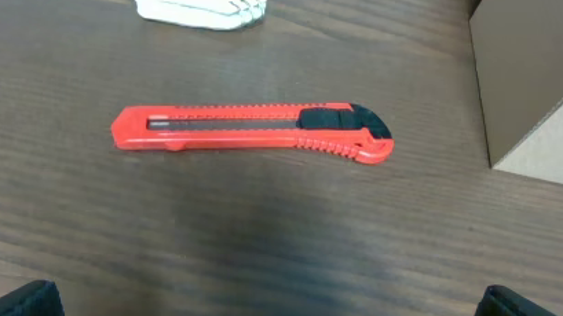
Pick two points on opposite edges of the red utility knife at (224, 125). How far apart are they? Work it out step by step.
True size ≈ 14.4 cm
Edge pixels: (116, 119), (390, 135)
Apparent size = √((390 - 116)² + (135 - 119)²) = 274 px
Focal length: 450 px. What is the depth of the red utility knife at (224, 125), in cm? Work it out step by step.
Distance from the camera = focal length × true size / apparent size = 450 × 14.4 / 274 = 23.6 cm
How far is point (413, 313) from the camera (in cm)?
20.1
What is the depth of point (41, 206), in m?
0.204
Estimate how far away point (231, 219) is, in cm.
21.5
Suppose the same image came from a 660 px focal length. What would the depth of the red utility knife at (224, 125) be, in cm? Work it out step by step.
Distance from the camera = focal length × true size / apparent size = 660 × 14.4 / 274 = 34.7 cm
